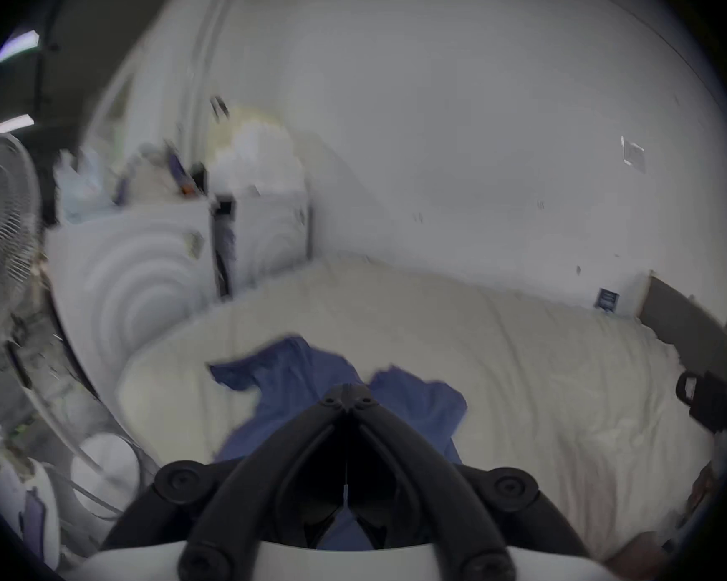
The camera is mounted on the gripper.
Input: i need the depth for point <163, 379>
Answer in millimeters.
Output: Around 345 millimeters
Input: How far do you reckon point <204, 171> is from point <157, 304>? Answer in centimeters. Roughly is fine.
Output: Around 59 centimeters
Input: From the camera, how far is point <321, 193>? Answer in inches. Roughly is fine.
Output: Around 52 inches
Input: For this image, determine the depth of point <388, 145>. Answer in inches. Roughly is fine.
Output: Around 44 inches
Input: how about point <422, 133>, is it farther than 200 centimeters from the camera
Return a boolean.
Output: False
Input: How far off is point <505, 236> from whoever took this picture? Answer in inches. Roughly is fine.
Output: Around 42 inches
